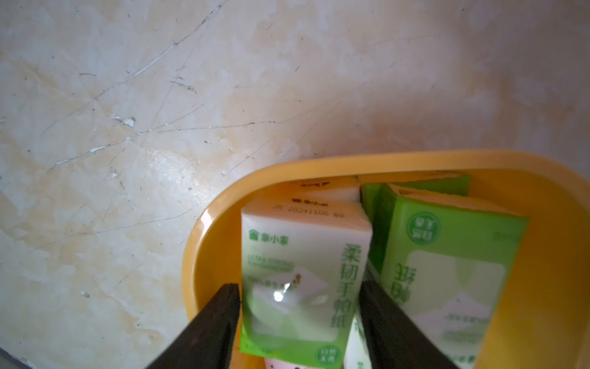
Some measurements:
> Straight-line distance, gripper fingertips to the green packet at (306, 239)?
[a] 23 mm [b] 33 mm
b
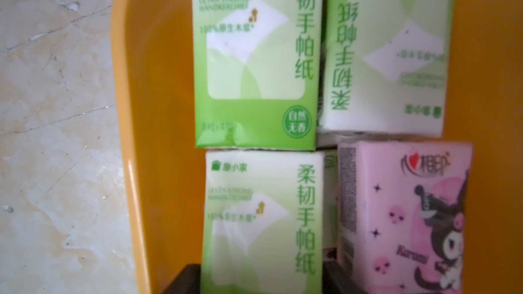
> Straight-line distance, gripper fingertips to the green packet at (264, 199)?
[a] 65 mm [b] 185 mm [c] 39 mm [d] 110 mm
c
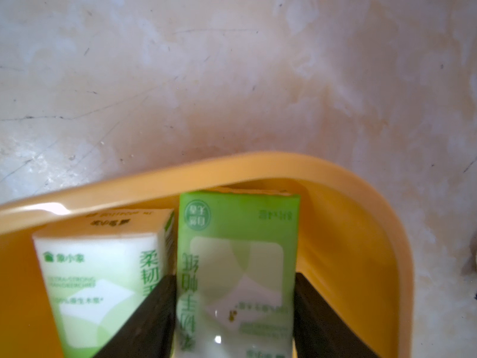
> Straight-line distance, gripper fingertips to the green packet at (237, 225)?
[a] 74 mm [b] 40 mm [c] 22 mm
b
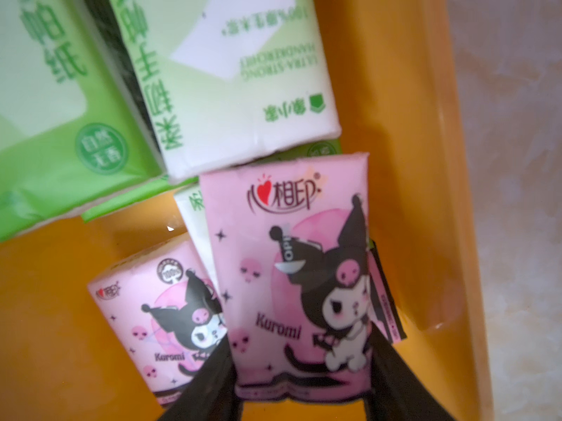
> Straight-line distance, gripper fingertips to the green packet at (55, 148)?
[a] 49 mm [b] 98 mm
b
